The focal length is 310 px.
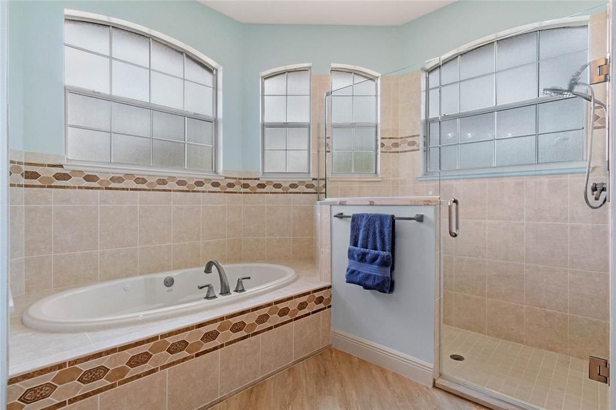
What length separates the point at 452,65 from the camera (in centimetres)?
253

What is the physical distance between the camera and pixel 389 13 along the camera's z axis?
3.03 meters

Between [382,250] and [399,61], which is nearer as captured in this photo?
[382,250]

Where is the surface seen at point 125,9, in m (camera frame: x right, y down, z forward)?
(-1.43, -1.54, 2.43)

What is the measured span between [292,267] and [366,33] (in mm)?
2490

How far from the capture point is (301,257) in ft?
10.5

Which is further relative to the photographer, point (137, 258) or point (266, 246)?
point (266, 246)

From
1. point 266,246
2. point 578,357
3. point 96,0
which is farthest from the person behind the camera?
point 266,246

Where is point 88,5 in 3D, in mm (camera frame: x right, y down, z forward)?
(-1604, -1459, 2260)

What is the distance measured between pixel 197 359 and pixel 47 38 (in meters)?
2.29

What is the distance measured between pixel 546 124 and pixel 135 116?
302 centimetres

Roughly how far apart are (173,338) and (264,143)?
2.24 meters

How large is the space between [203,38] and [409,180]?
232cm

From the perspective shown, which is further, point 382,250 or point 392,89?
point 392,89

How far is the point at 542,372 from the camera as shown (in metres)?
1.82

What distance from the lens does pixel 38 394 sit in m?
1.12

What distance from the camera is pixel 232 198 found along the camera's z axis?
10.2 feet

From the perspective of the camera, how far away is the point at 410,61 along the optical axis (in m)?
3.17

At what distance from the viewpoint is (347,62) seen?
3.21 meters

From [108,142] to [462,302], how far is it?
9.54ft

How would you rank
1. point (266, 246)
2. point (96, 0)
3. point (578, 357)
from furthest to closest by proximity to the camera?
point (266, 246) > point (96, 0) > point (578, 357)

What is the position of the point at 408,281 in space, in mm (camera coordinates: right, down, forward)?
(617, 469, 1907)

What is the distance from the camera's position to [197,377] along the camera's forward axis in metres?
1.52
